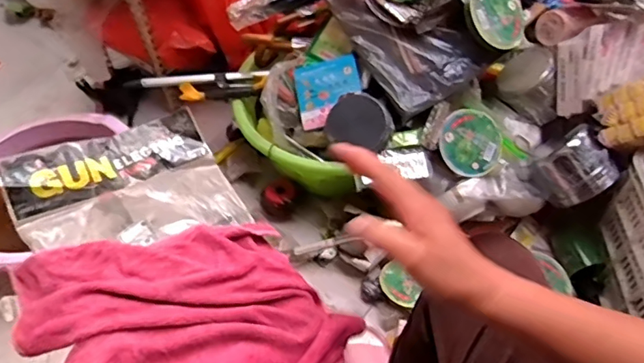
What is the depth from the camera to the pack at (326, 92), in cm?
110.9
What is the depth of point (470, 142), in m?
1.061
